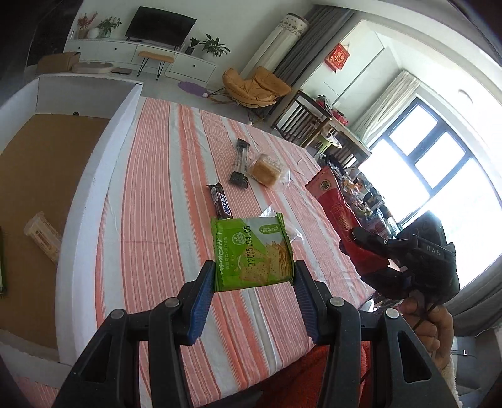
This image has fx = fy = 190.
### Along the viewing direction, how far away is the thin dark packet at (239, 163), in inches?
18.1 in.

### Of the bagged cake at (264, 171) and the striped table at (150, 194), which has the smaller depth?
The striped table.

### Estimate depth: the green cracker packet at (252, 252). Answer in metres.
0.120 m.

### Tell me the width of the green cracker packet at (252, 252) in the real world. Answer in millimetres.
49 mm.

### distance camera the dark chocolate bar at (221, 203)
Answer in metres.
0.335 m.

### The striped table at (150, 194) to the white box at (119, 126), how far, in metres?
0.125 m.

